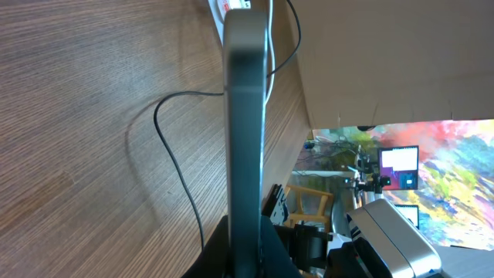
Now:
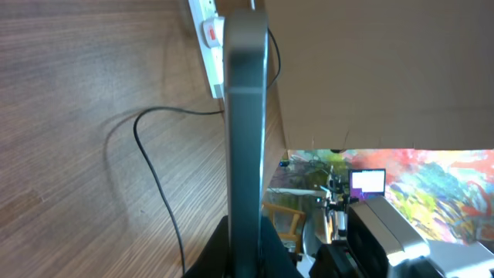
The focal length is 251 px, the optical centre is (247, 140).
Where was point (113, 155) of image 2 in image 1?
[137, 137]
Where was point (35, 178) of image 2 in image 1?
[65, 161]
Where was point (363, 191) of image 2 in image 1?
[394, 169]
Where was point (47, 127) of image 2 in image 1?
[71, 110]
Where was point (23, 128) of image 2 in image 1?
[49, 112]
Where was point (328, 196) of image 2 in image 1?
[357, 176]
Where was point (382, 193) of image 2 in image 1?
[415, 171]
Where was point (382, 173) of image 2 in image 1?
[415, 150]
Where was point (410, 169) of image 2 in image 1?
[446, 145]
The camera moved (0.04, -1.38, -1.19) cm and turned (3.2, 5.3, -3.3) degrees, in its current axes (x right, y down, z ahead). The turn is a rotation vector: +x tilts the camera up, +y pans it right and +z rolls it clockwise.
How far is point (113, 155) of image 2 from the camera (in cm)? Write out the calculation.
Match in image 1: (137, 137)
Lens distortion: small
Without the rotation = (137, 137) rotated by (-3.2, -5.3, 3.3) degrees = (108, 144)
Parallax in y = 144 − 155 = -11 px
Pixels from centre = 144 − 140 = 4 px
Depth = (focal length × move down − pixels from centre × move ahead) ÷ parallax = (251 × (-1.38) − 4 × (-1.19)) ÷ (-11) = (-346.38 − (-4.76)) ÷ (-11) = -341.62 ÷ (-11) = 31.1 cm
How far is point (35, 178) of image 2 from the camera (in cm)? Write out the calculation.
Match in image 1: (65, 161)
Lens distortion: small
Without the rotation = (65, 161) rotated by (-3.2, -5.3, 3.3) degrees = (24, 165)
Parallax in y = 165 − 178 = -13 px
Pixels from centre = 165 − 140 = 25 px
Depth = (focal length × move down − pixels from centre × move ahead) ÷ parallax = (251 × (-1.38) − 25 × (-1.19)) ÷ (-13) = (-346.38 − (-29.75)) ÷ (-13) = -316.63 ÷ (-13) = 24.4 cm
